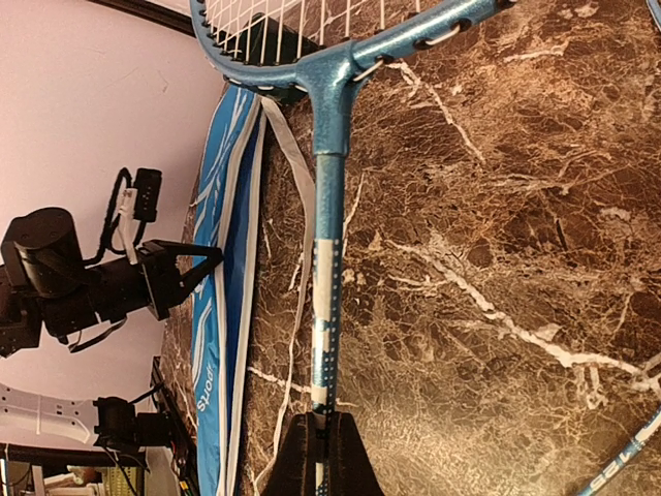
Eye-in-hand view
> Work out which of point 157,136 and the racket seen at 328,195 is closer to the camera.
the racket seen at 328,195
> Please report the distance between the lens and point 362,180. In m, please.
0.279 m
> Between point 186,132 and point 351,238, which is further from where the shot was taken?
point 186,132
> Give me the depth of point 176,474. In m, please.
0.493 m
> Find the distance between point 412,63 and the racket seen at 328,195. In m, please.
0.235 m
